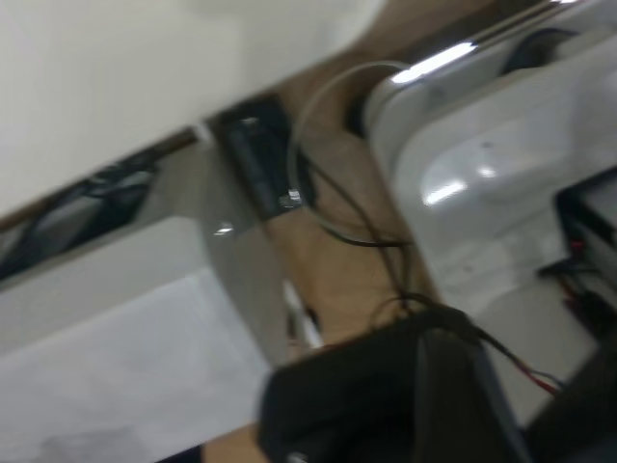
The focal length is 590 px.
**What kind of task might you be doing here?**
Possibly working around equipment and cables

**Find the real distance, not the image one, between point (423, 108) and the white equipment housing at (482, 173). I need it in mm. Return JSON.**
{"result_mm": 146}

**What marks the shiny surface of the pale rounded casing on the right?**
Bright glare spots

**Which of these two is further from the camera: the white equipment housing at (482, 173), point (304, 109)? Return JSON.**
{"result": "point (304, 109)"}

**how far between point (304, 109) and point (238, 162)
I need it in mm. Return JSON.**
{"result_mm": 178}

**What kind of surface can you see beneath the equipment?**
A brown surface is visible beneath the equipment.

**the depth at point (371, 377)? I need it in mm. Return JSON.**
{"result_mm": 236}

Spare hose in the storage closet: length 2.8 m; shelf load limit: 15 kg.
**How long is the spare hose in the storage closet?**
The spare hose is 2.8 m long.

